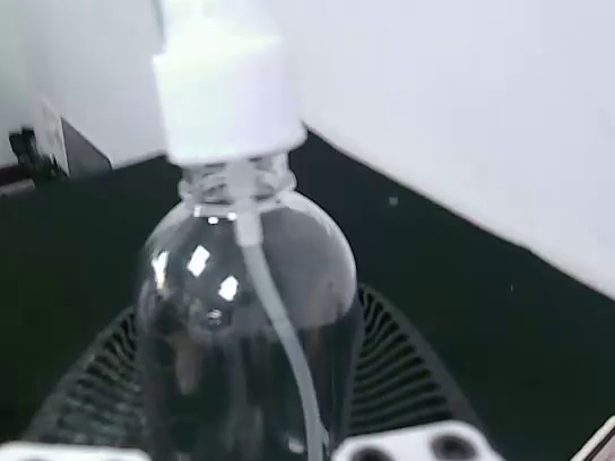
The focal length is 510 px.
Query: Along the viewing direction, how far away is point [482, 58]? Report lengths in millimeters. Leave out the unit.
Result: 424
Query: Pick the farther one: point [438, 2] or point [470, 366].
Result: point [438, 2]
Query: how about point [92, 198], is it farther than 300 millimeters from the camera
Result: Yes.
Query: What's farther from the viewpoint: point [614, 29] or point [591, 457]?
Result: point [614, 29]
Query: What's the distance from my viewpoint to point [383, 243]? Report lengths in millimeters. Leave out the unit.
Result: 420
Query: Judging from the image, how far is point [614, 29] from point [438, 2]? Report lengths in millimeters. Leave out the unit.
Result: 135
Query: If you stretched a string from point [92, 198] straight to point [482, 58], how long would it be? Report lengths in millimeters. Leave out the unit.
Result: 342
